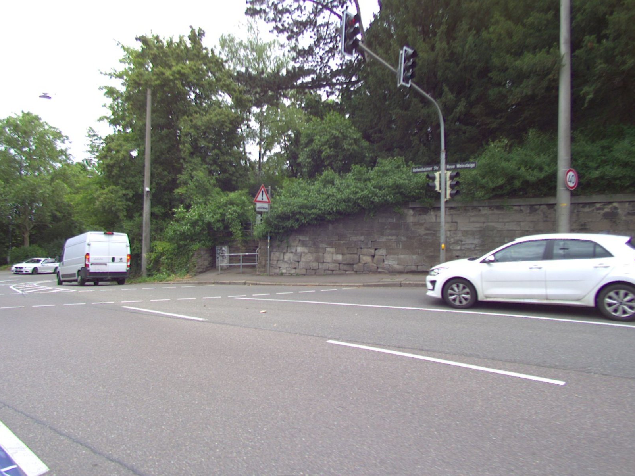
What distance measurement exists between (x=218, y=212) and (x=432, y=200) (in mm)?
10187

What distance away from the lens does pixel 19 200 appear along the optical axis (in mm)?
37501

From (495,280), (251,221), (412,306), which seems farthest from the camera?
(251,221)

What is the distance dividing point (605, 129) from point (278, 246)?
37.8 feet

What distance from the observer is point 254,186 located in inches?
1323

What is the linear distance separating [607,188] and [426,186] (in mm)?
5016

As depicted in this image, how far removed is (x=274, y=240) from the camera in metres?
16.2

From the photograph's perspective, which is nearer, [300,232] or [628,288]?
[628,288]

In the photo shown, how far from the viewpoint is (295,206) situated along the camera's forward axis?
15121 mm

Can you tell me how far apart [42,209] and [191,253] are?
37.6 meters

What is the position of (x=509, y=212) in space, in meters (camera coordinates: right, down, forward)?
(6.20, -0.80, 13.28)

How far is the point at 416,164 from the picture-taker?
16.4 meters

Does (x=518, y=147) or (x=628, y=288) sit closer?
(x=628, y=288)

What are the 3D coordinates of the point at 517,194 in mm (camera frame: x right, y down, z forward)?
(6568, -1412, 13554)

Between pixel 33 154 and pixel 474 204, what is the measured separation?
49.6m

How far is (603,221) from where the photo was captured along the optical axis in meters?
12.1

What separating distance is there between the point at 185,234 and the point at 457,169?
39.5 feet

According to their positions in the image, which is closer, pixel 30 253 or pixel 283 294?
pixel 283 294

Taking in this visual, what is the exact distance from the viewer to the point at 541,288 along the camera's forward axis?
7547mm

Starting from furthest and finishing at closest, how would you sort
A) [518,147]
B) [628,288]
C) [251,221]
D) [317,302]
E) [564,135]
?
[251,221] > [518,147] > [564,135] > [317,302] > [628,288]

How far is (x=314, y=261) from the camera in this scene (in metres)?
15.3

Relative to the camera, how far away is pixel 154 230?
21370mm

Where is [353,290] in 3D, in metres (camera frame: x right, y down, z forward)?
(1.08, 1.58, 12.24)
